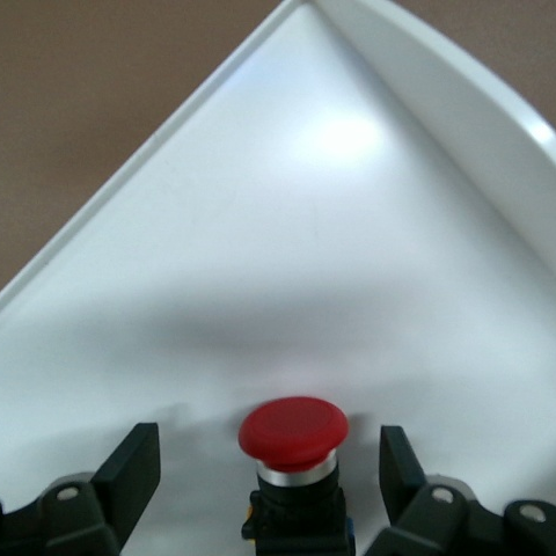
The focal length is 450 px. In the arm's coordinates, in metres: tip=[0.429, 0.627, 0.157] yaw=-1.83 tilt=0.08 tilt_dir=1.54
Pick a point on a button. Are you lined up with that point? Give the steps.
Button: pixel (292, 438)
Where the gripper would land: (273, 442)
Error right in the picture: about 0.007 m
Error up in the picture: about 0.002 m
Picture right, in the arm's axes = (cos(yaw), sin(yaw)) = (cos(-1.83), sin(-1.83)) = (-0.256, -0.967)
Picture up, in the arm's axes = (-sin(yaw), cos(yaw)) = (0.967, -0.256)
Move = error right * picture right + error up * picture up = 0.007 * (-0.256, -0.967) + 0.002 * (0.967, -0.256) = (0.000, -0.007) m
Target = tip + move = (0.429, 0.627) + (0.000, -0.007) = (0.429, 0.620) m
Length of the move = sqrt(0.000^2 + (-0.007)^2) = 0.007 m
Lined up (within 0.02 m)? 0.007 < 0.02, so yes
